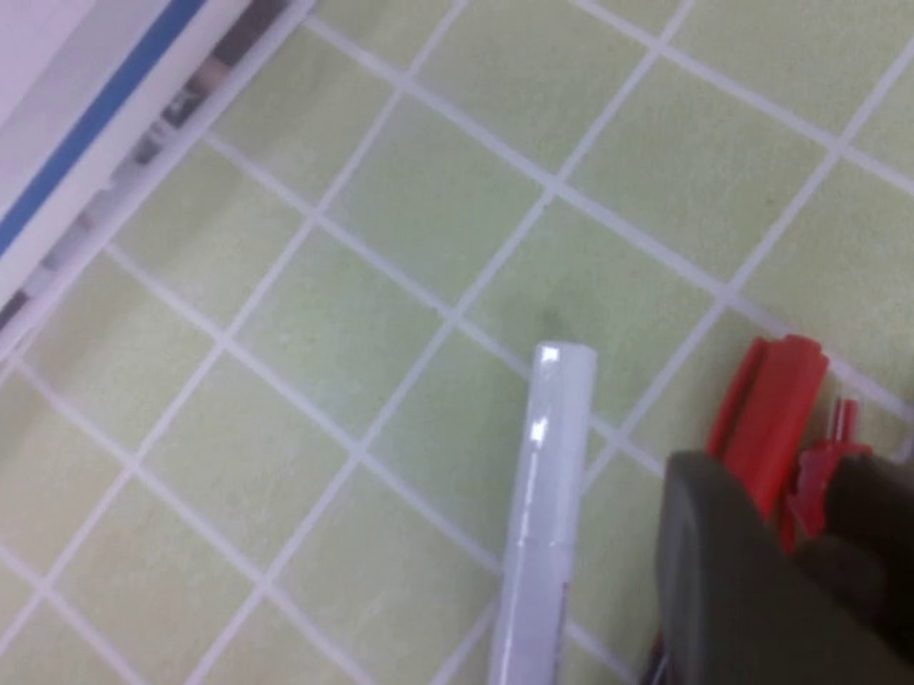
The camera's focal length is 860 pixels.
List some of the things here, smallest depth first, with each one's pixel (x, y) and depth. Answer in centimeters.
red plastic part: [757, 431]; 17.9 cm
white marker: [539, 555]; 18.4 cm

